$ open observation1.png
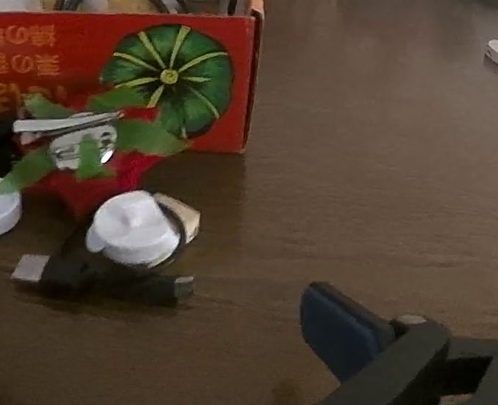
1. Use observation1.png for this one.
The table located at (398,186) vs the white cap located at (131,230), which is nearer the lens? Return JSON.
{"estimate": "white cap"}
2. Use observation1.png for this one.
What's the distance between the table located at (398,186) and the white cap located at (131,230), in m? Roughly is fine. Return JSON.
{"estimate_m": 0.14}
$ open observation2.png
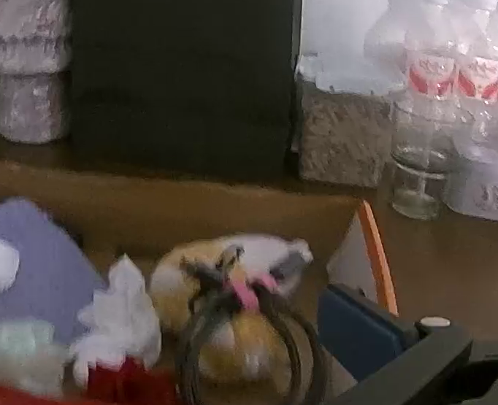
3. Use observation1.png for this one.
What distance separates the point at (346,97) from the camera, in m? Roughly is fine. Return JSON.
{"estimate_m": 0.32}
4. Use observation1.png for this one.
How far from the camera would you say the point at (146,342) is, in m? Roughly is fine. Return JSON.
{"estimate_m": 0.18}
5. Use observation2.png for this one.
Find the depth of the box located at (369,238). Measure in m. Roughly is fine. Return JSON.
{"estimate_m": 0.37}
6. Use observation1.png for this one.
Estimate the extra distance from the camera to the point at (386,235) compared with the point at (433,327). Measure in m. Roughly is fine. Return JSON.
{"estimate_m": 0.14}
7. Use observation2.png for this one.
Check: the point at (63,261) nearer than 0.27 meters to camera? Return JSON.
{"estimate": false}
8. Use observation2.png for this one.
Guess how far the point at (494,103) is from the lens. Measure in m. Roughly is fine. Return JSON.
{"estimate_m": 0.59}
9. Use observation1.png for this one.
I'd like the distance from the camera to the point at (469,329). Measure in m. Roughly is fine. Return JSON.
{"estimate_m": 0.19}
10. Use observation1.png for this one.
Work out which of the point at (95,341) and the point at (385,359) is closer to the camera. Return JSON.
{"estimate": "point at (385,359)"}
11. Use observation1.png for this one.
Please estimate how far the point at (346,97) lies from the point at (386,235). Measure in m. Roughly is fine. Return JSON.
{"estimate_m": 0.12}
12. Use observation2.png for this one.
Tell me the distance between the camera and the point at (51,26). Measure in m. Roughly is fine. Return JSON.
{"estimate_m": 0.59}
